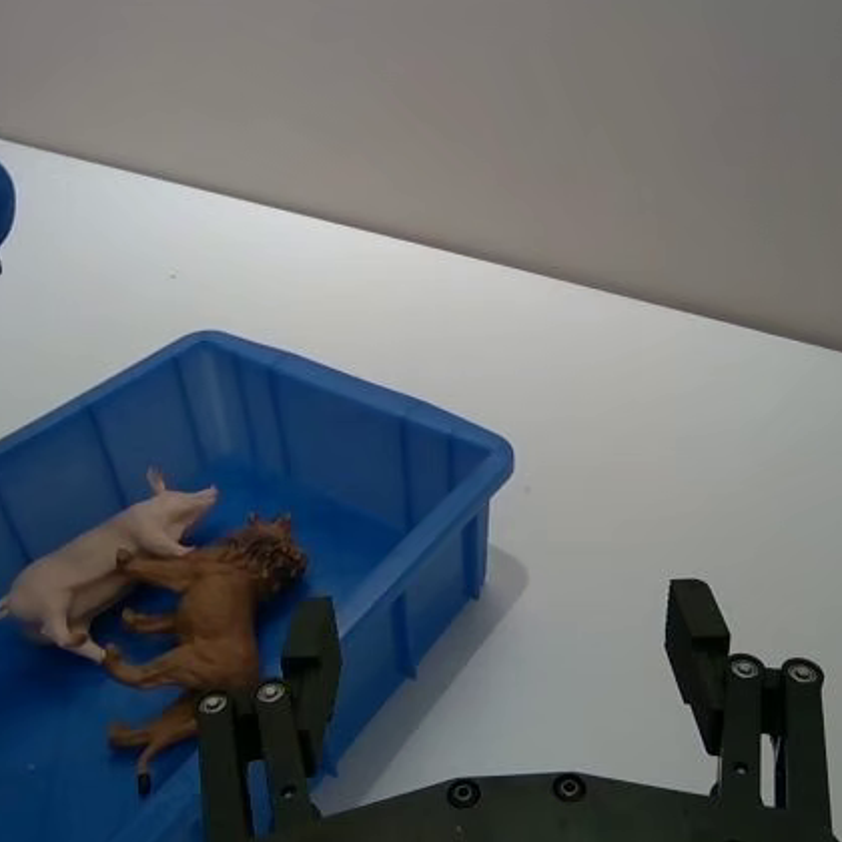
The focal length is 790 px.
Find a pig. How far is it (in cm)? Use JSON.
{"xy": [57, 594], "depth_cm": 29.7}
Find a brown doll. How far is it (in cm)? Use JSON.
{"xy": [227, 578], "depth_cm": 31.7}
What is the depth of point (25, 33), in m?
0.752
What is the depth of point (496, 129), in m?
0.562
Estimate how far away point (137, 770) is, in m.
0.269
